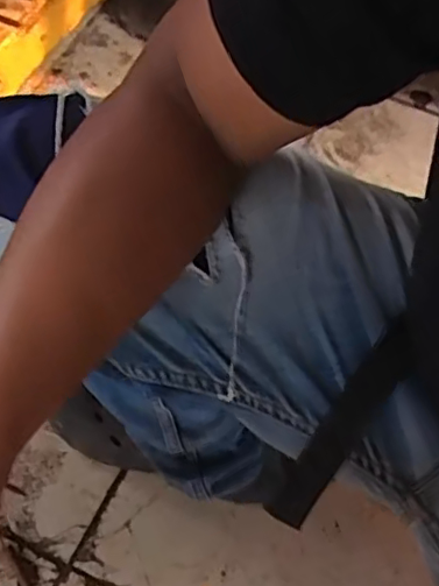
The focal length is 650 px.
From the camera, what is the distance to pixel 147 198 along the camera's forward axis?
12.54 inches

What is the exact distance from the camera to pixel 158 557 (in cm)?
66.5

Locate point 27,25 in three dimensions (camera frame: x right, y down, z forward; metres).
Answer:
(-0.238, -0.323, 0.831)

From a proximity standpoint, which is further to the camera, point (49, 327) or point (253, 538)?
point (253, 538)

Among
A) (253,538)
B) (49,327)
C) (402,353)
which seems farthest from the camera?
(253,538)

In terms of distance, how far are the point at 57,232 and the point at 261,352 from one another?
0.15 metres

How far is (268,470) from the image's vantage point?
621 mm

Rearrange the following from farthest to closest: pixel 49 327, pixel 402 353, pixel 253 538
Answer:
pixel 253 538
pixel 402 353
pixel 49 327

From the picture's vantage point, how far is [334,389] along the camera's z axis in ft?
1.28

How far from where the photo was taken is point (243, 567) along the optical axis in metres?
0.67

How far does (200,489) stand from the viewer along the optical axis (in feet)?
1.97

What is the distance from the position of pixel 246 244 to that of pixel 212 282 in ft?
0.10

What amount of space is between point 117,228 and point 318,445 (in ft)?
0.60

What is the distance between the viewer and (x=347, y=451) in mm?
392

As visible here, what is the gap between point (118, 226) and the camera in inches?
12.22

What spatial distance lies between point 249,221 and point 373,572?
450 millimetres

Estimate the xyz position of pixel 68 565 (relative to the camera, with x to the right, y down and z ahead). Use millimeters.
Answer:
(-160, 289, 653)

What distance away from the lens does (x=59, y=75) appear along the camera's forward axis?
1013 millimetres

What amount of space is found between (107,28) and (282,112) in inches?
33.60

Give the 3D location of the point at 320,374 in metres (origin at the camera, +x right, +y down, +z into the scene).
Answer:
(0.060, 0.051, 0.392)

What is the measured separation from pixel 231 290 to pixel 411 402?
124 mm
